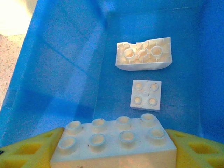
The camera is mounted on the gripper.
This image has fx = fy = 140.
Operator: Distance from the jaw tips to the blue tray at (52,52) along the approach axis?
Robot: Around 1.7 inches.
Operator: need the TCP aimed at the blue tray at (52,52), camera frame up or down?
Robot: Up.
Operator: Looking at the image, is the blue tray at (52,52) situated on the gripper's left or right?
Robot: Left.
